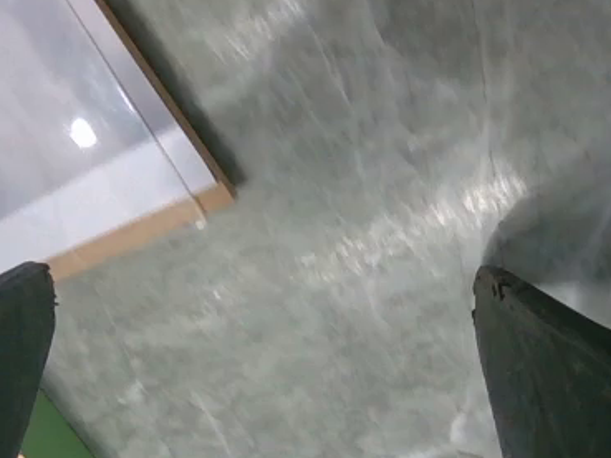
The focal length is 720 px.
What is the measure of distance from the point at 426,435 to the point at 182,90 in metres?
0.108

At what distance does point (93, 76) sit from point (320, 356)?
0.091 m

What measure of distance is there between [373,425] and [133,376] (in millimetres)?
81

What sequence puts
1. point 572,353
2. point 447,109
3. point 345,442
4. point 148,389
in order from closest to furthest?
point 572,353
point 447,109
point 345,442
point 148,389

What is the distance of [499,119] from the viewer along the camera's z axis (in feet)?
0.442

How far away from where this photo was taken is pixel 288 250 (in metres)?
0.174

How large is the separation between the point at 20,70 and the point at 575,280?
0.135 m

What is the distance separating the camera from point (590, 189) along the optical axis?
13.5cm

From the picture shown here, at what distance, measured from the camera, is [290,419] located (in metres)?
0.210

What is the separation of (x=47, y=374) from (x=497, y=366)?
0.572ft

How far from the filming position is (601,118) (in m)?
0.127

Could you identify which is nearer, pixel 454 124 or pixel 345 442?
pixel 454 124

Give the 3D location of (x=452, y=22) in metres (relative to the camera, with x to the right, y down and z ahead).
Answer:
(0.026, -0.037, 0.128)

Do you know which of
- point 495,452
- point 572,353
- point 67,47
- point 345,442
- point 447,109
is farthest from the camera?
point 345,442

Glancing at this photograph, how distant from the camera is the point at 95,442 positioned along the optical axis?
0.264 m

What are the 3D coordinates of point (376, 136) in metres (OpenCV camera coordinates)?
(0.014, -0.019, 0.147)

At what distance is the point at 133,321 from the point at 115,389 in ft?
0.121

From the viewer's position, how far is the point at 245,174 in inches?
6.56

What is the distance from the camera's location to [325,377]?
0.194 metres

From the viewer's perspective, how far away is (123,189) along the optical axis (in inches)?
7.06

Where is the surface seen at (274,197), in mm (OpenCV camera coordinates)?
(-7, -7, 167)

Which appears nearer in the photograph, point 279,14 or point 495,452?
point 279,14

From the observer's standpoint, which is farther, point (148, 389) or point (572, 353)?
point (148, 389)
